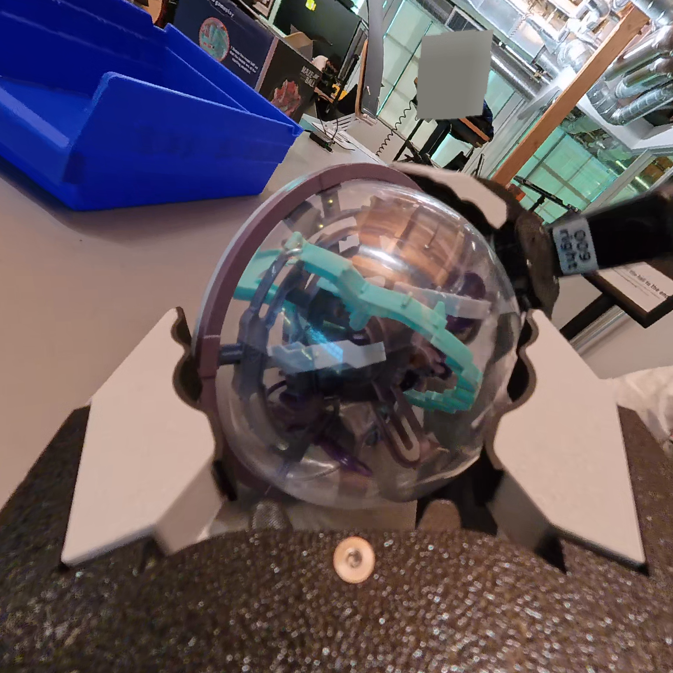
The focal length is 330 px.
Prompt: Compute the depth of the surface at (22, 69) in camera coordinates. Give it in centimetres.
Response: 33.5

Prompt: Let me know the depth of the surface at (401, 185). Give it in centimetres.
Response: 14.4

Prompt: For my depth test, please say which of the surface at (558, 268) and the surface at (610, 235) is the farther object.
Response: surface at (558, 268)

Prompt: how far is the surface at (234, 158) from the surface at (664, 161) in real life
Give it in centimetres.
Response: 577.0

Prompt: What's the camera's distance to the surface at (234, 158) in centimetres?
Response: 35.4

